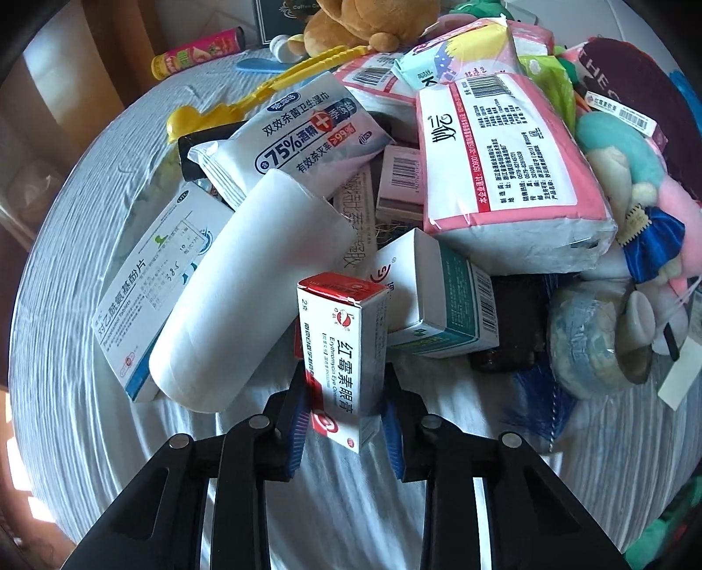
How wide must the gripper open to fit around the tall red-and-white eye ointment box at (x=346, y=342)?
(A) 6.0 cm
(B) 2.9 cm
B
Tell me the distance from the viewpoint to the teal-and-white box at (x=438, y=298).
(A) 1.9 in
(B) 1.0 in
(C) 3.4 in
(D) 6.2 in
C
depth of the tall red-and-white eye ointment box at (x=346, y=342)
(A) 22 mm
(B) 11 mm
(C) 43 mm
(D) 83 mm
D
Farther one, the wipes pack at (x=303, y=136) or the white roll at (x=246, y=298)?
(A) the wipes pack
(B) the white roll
A
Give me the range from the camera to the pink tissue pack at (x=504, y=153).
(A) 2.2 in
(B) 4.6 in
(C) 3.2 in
C
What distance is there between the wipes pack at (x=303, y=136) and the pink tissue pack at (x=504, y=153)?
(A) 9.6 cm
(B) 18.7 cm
A
